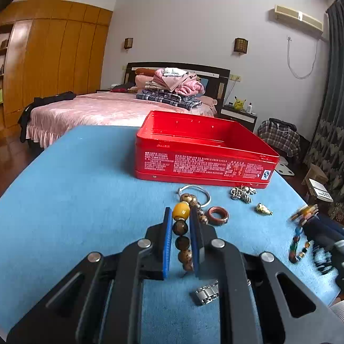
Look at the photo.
Question: Depth of the open red tin at [206, 150] from the viewer? I need it in inches. Leave out the unit.
Answer: 8.9

Question: Estimate depth: the surface at [222, 89]. I need it in inches. Leave out the unit.
Answer: 82.8

Question: In terms of depth, which comes first from the camera: the surface at [220, 98] or the surface at [180, 297]?
Answer: surface at [180, 297]

